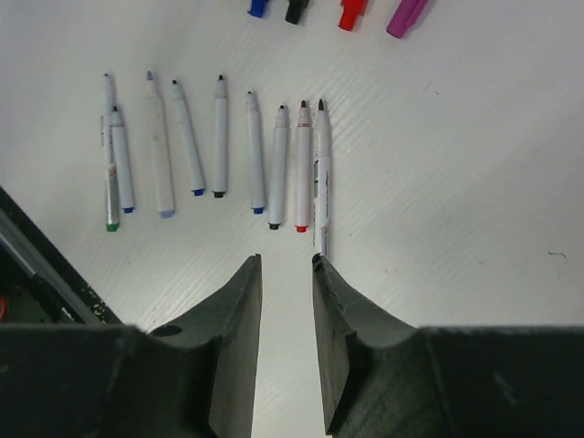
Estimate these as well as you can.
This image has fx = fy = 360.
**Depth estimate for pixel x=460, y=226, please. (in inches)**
8.5 inches

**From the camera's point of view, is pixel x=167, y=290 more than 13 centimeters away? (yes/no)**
Yes

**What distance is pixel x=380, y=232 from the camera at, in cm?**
23.4 centimeters

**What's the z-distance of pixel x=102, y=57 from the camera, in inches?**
11.0 inches

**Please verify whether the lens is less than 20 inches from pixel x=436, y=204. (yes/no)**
Yes

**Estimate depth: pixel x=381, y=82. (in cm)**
21.4 centimeters

